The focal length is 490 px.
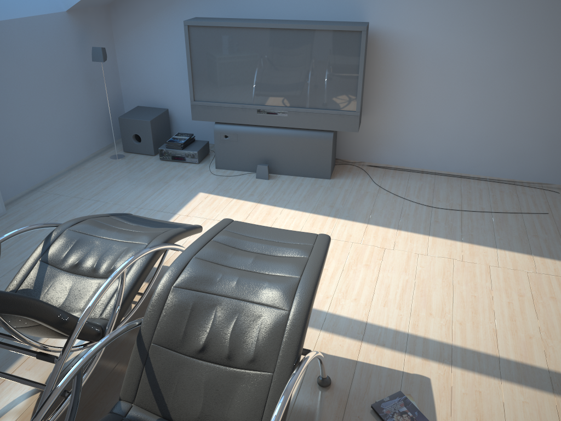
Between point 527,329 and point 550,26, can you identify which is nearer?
point 527,329

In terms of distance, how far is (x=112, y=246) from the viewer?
2.78m

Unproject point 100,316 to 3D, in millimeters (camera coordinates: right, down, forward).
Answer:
(-897, 528, 2421)

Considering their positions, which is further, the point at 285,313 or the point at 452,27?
the point at 452,27

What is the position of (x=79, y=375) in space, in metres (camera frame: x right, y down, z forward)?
(-0.73, 0.60, 1.78)

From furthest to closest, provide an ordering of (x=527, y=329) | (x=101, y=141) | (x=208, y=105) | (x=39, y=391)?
(x=101, y=141)
(x=208, y=105)
(x=527, y=329)
(x=39, y=391)

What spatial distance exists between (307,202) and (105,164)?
7.51ft

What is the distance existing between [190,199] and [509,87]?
308 centimetres

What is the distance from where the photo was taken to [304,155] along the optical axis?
4811 millimetres

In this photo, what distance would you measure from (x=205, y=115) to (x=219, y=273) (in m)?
2.96

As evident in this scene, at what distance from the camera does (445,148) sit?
484cm

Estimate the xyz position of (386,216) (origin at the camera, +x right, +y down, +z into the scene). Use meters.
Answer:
(0.91, 0.05, 4.17)

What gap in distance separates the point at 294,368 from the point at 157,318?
2.10 ft

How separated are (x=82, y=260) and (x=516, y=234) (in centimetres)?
323

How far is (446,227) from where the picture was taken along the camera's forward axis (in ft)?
13.2

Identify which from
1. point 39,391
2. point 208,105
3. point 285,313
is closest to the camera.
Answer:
point 285,313

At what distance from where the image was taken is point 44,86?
4.57m

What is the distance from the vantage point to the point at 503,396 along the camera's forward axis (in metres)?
2.48

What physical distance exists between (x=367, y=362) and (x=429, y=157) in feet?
9.29

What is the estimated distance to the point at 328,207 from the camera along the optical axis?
4.33m

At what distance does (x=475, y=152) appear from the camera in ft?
15.6

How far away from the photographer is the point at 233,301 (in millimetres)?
2135

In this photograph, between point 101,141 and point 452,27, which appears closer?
point 452,27
